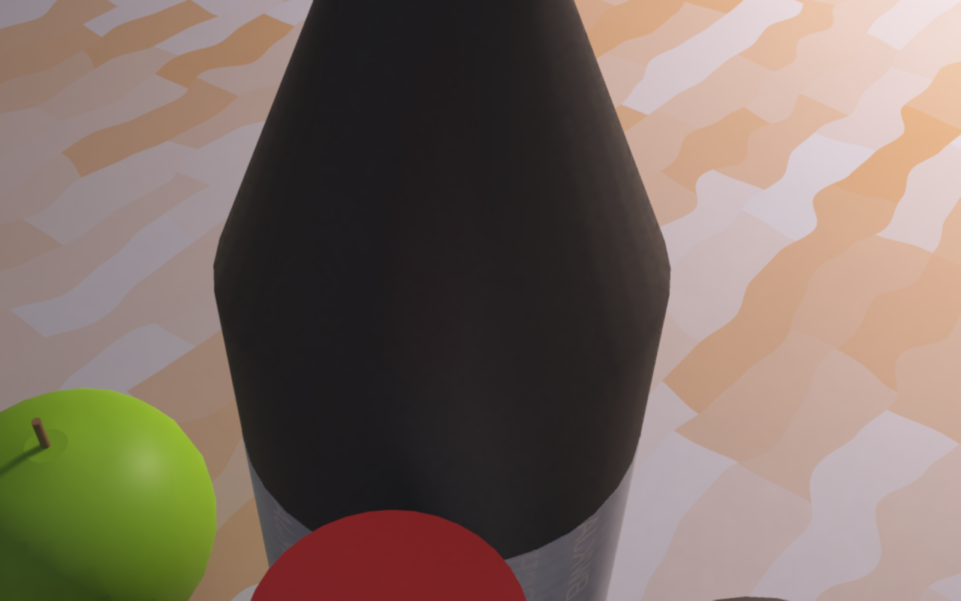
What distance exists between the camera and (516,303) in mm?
150

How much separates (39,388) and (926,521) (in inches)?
12.57

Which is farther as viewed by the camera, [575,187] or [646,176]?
[646,176]

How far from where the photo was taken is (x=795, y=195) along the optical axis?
494 mm

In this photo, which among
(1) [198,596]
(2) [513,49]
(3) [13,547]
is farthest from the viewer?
(1) [198,596]

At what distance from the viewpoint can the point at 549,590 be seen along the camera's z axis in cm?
19.6

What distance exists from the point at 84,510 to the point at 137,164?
0.821 feet

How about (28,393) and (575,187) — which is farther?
(28,393)

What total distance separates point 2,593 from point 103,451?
0.141 ft

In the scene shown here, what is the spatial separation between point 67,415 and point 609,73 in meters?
0.352

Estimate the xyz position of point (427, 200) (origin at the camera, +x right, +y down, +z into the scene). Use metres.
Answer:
(-0.007, -0.013, 0.143)

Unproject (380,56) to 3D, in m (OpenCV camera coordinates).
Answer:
(-0.013, -0.031, 0.137)

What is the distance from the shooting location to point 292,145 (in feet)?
0.494

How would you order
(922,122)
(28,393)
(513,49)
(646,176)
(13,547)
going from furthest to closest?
(922,122)
(646,176)
(28,393)
(13,547)
(513,49)

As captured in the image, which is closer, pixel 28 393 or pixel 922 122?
pixel 28 393

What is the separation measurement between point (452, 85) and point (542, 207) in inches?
0.84

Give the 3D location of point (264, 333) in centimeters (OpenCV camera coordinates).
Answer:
(-3.2, 0.5, 16.0)

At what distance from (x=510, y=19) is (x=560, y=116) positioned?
0.015 meters

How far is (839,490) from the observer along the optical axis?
0.377 metres

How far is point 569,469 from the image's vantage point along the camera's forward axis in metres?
0.171

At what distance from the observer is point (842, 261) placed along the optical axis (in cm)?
46.3

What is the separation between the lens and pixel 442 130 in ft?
0.457

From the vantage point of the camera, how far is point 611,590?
1.139ft
